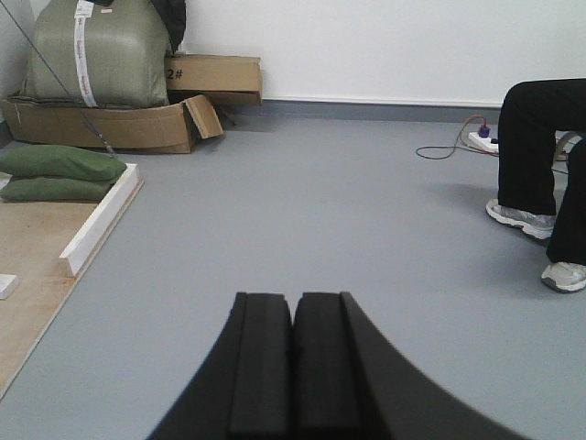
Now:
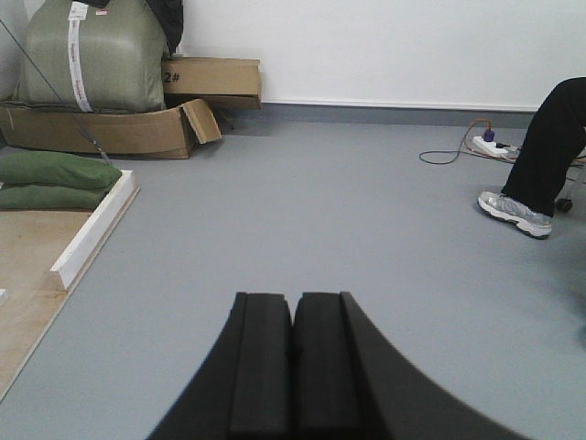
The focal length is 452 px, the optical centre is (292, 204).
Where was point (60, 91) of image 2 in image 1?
[68, 86]
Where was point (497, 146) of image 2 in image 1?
[492, 141]
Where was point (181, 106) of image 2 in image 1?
[184, 102]
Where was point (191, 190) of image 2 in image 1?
[194, 183]
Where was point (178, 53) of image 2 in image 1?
[180, 51]
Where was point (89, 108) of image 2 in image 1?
[94, 103]
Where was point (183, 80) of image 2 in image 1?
[186, 76]
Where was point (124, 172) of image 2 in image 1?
[128, 165]
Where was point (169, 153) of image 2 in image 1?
[172, 148]
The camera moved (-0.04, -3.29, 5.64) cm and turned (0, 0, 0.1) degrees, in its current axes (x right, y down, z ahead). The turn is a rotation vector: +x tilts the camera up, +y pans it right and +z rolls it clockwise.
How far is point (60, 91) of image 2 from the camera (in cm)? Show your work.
Match in image 1: (68, 86)
Lens distortion: small
Corrected for the turn = (68, 86) rotated by (0, 0, -0.1) degrees = (68, 86)
Shift in x = 68 - 60 = 8 px, too small to triangulate
Depth by eye: about 203.5 cm
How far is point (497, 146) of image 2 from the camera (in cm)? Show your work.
Match in image 1: (492, 141)
Lens distortion: small
Corrected for the turn = (492, 141) rotated by (0, 0, -0.1) degrees = (492, 141)
Shift in x = 492 - 497 = -5 px, too small to triangulate
Depth by eye: about 242.3 cm
